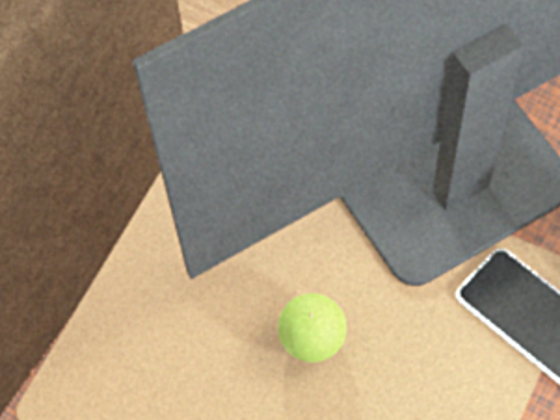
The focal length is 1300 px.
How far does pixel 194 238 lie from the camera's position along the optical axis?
3.707 feet

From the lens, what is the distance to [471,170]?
4.205 feet

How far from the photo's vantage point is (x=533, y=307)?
1292mm

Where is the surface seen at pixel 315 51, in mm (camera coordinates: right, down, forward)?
(27, -120, 974)

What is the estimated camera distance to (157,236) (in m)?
1.349

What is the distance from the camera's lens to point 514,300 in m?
1.297

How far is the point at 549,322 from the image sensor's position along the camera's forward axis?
4.217 feet

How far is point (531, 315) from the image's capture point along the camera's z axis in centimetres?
128.9

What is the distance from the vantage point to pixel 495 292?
4.267 feet

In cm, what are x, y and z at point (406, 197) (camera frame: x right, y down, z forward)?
(13.1, -1.3, 134.7)

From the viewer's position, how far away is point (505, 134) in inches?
54.11

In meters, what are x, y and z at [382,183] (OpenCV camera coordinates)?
(0.107, -0.028, 1.355)
